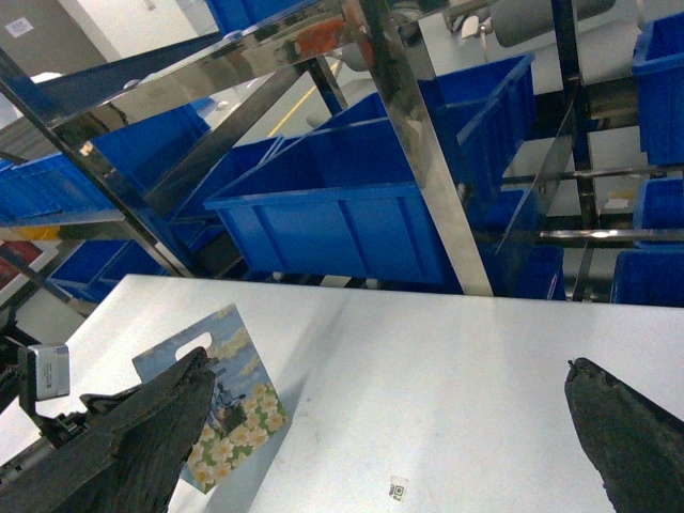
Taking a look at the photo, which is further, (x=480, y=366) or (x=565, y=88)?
(x=565, y=88)

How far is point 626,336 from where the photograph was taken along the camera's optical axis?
0.40m

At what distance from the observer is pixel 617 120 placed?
0.96 m

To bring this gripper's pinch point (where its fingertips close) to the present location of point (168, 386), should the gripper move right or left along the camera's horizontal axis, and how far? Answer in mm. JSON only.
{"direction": "left", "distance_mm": 44}

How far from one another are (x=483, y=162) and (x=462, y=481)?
0.53 m

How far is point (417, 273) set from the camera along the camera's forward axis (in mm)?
636

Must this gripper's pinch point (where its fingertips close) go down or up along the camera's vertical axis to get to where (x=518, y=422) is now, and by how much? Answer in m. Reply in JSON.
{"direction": "down", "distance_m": 0.124}

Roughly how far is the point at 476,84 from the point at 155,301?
90.4 centimetres

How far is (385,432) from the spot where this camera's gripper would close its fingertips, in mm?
378

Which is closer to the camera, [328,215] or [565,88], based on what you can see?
[328,215]

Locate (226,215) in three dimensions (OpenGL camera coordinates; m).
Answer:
(-0.231, 0.093, -0.807)

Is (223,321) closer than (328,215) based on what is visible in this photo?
Yes

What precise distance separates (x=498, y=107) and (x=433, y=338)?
1.589 feet

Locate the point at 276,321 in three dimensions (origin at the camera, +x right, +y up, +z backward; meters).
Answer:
(-0.110, -0.088, -0.657)

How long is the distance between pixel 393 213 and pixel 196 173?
561 mm

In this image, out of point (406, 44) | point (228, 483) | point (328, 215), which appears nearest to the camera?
point (406, 44)

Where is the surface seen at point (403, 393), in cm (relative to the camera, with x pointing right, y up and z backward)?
(6.1, -14.3, -46.8)

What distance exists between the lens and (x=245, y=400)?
46.5 centimetres

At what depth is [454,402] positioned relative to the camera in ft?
1.42

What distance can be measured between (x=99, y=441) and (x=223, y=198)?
0.77m

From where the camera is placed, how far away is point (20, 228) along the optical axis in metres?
1.18

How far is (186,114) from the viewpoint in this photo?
40.69 inches

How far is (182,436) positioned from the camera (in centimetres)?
8.8

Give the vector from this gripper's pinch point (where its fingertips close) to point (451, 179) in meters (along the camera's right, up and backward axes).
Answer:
(0.089, 0.104, -0.302)

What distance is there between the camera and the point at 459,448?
40.0cm

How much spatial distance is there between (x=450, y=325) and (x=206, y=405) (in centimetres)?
42.7

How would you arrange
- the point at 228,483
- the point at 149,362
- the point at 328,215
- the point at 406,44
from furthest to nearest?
the point at 328,215
the point at 228,483
the point at 149,362
the point at 406,44
